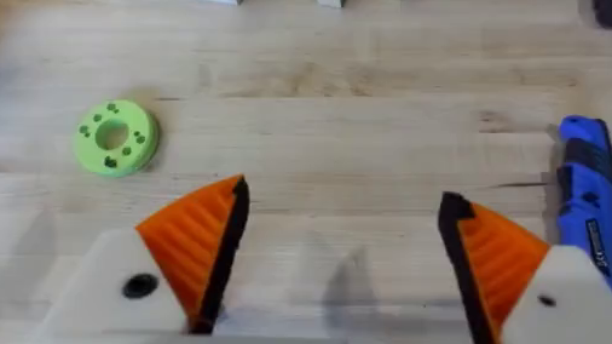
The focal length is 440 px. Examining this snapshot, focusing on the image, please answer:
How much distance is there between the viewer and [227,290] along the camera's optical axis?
44.9 cm

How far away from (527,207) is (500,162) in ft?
0.17

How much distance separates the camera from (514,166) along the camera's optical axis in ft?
1.46

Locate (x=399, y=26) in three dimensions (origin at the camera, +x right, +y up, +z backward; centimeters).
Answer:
(11.1, 17.3, -51.6)

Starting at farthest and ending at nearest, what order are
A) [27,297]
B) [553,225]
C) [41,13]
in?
[41,13] → [27,297] → [553,225]

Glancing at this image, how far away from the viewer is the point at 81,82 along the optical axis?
21.79 inches

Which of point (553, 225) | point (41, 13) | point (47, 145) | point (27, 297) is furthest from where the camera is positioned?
point (41, 13)

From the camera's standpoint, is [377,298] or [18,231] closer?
[377,298]

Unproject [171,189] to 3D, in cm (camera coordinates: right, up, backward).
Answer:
(-14.5, -1.9, -49.2)

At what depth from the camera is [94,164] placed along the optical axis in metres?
0.49

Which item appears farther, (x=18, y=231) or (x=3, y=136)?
(x=3, y=136)

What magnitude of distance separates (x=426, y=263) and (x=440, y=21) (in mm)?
283

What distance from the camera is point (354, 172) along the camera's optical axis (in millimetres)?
468

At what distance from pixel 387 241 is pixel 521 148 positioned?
173 mm

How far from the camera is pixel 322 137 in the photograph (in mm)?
486

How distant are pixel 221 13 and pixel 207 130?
6.18 inches

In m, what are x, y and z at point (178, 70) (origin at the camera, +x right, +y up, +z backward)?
(-0.151, 0.120, -0.539)

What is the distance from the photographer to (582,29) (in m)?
0.48

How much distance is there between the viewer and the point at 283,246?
0.45m

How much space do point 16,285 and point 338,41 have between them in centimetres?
43.5

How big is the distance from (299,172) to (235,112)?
10.6cm

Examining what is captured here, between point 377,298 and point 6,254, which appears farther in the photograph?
point 6,254

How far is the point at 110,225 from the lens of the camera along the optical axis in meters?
0.49
